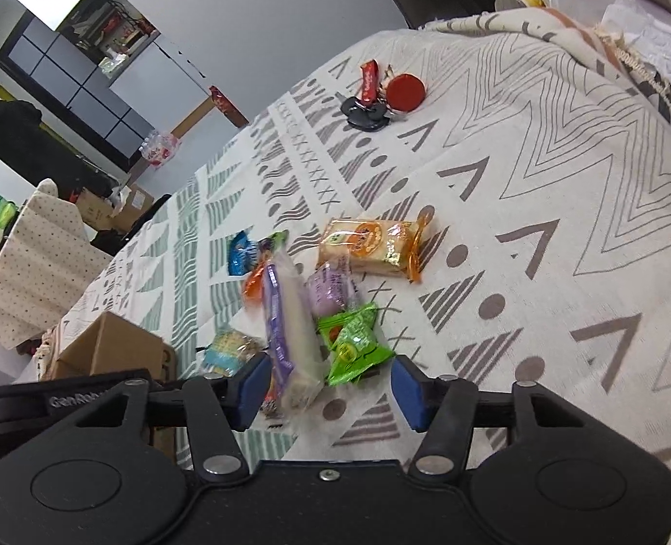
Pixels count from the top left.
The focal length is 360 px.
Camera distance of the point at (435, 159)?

29.2 centimetres

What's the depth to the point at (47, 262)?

81.1 centimetres

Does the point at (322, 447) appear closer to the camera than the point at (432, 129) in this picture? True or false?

true

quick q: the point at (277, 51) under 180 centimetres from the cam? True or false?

true

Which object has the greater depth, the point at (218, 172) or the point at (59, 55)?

the point at (59, 55)

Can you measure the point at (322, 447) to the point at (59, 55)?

363.3 centimetres

